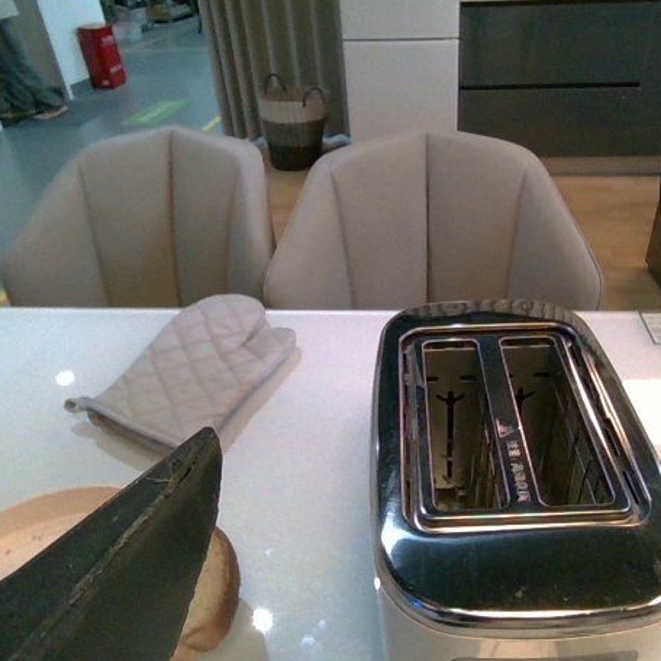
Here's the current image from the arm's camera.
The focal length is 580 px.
[INFO] fingertip-to-toaster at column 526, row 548 displacement: right: 4.5 centimeters, down: 15.1 centimeters, forward: 10.0 centimeters
